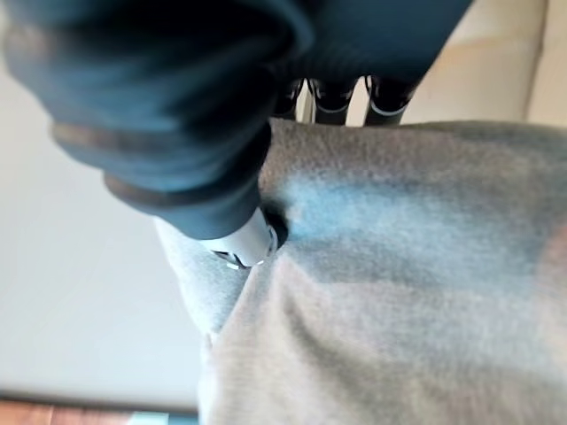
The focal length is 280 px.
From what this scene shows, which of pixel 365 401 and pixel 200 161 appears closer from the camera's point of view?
pixel 200 161

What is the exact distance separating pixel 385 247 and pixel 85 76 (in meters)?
0.129

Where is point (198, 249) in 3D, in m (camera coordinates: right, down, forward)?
(-0.039, 0.013, 0.152)

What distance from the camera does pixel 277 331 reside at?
151 mm

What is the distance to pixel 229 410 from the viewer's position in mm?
158

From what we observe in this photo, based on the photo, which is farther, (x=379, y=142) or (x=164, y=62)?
(x=379, y=142)

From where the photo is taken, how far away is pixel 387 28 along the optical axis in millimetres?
63

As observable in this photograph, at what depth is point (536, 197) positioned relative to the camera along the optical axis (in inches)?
4.69

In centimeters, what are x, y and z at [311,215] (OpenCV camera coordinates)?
(2.0, -0.5, 14.0)

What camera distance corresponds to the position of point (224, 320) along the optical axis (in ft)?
0.548

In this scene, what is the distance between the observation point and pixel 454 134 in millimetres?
121

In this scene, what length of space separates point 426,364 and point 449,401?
0.061ft

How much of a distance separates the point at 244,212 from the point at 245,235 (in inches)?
0.57

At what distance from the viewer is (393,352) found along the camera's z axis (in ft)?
0.457

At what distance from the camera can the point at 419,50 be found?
0.073 metres

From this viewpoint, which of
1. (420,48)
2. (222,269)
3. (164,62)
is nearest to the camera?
(164,62)

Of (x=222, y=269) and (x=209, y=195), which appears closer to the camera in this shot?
(x=209, y=195)

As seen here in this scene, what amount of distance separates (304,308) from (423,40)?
12.1 cm

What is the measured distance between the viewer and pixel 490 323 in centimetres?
12.9

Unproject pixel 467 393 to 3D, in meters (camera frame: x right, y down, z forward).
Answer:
(0.091, 0.078, 0.131)

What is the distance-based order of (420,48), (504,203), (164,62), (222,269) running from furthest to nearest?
1. (222,269)
2. (504,203)
3. (420,48)
4. (164,62)

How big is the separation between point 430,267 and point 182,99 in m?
0.129

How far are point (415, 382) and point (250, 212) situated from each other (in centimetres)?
11.9
